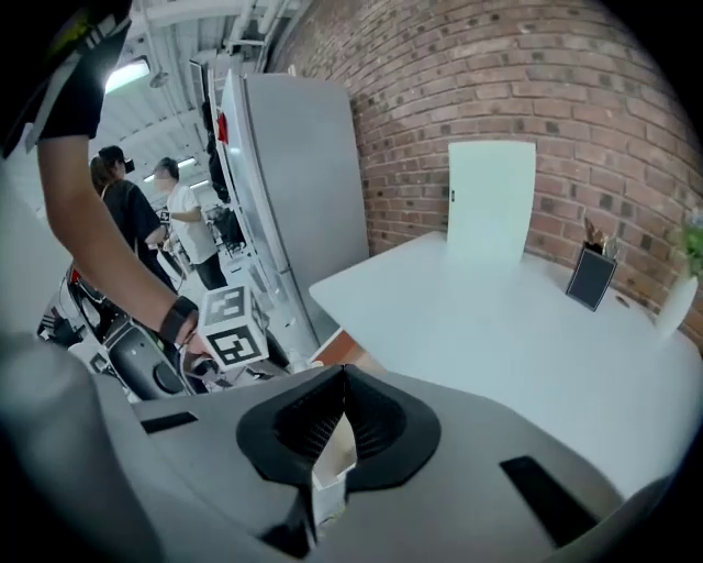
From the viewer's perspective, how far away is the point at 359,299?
345 millimetres

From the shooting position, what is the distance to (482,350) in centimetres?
19.9

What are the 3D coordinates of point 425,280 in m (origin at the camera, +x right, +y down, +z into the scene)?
(0.173, -0.001, 0.364)

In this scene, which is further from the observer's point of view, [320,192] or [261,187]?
[320,192]

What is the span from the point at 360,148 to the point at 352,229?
1.432 feet

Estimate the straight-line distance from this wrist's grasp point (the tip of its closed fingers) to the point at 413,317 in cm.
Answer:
21.3

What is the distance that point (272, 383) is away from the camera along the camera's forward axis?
0.077 metres

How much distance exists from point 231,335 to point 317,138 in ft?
2.487

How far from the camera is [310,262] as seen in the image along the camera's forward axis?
2.411 ft

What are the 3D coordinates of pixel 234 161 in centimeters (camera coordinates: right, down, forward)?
(-51.4, -53.3, 54.8)

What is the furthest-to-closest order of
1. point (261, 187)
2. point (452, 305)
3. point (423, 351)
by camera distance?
1. point (261, 187)
2. point (452, 305)
3. point (423, 351)

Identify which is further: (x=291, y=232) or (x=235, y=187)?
(x=235, y=187)

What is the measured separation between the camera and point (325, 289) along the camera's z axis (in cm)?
38.8

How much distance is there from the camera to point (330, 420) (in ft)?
0.276

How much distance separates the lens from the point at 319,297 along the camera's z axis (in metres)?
0.366

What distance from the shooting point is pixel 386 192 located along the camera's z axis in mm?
757

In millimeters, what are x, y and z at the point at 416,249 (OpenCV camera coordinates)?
(215, -106, 515)

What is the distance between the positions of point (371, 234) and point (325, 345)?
736 millimetres

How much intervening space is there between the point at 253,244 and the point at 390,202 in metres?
0.868

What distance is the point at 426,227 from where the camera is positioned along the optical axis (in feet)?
2.220

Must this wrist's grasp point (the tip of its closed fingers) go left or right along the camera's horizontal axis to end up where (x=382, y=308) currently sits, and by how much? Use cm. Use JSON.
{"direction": "right", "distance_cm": 6.9}

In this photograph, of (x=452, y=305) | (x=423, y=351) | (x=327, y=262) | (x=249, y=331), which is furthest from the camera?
(x=327, y=262)

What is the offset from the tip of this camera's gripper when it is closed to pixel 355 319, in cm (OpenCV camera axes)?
(1.5, 1.6, 19.3)

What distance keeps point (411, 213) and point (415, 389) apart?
0.772m

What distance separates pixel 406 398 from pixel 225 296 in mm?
254

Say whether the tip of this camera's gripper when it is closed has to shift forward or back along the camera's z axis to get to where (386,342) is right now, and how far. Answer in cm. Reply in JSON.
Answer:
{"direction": "forward", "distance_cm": 14.3}

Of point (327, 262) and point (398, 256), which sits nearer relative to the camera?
point (398, 256)
